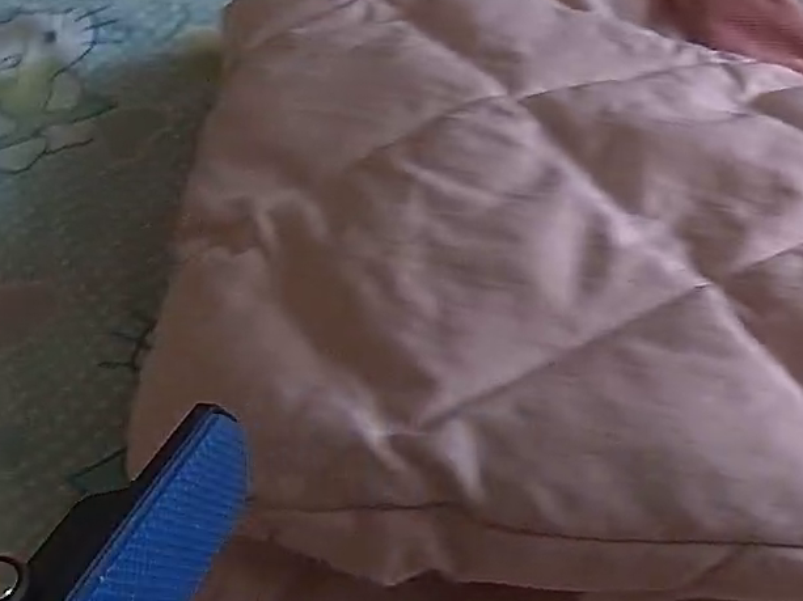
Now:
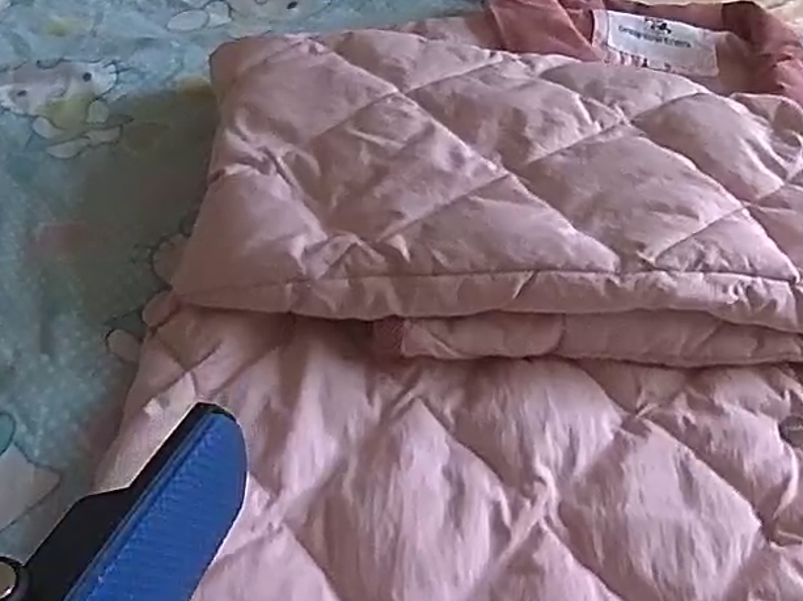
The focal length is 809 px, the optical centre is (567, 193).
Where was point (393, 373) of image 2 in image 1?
out of view
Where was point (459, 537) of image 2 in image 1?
out of view
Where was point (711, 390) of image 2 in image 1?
out of view
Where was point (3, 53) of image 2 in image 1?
out of view
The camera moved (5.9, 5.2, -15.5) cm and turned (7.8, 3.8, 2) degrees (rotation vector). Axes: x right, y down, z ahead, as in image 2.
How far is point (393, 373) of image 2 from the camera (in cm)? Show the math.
Match in image 1: out of view, so can't triangulate
Estimated depth ≈ 31.1 cm
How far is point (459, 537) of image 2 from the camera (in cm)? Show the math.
Match in image 1: out of view, so can't triangulate
Estimated depth ≈ 25.9 cm
